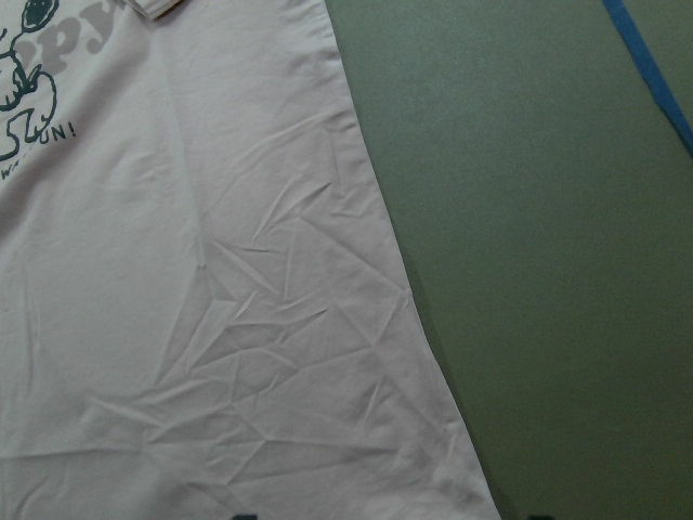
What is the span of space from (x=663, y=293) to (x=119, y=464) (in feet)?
1.003

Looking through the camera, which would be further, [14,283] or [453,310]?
[14,283]

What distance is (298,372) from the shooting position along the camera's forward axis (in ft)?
0.906

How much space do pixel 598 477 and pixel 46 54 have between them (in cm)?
44.2

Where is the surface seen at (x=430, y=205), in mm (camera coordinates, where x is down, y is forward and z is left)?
(-30, 282, -46)

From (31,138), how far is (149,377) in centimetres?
19.4

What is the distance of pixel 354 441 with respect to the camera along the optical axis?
0.262 meters

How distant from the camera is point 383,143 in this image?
296mm

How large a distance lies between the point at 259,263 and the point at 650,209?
21.3cm

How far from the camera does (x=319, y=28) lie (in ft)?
1.057

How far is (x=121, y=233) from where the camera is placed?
1.045ft

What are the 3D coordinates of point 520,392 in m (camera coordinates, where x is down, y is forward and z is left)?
(0.067, 0.251, -0.086)

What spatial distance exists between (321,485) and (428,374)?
81 millimetres

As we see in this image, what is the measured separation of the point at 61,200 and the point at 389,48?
0.236 metres

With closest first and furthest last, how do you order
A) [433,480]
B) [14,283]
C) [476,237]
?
[433,480], [476,237], [14,283]

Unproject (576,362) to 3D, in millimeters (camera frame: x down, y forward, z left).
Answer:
(52, 248, -114)

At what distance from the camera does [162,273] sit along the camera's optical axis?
30.7 centimetres

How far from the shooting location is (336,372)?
0.272m

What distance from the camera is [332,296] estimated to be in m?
0.281

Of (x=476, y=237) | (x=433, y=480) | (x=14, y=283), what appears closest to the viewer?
(x=433, y=480)

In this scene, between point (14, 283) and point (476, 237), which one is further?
point (14, 283)

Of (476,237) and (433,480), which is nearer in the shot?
(433,480)

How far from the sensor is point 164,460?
0.280 meters
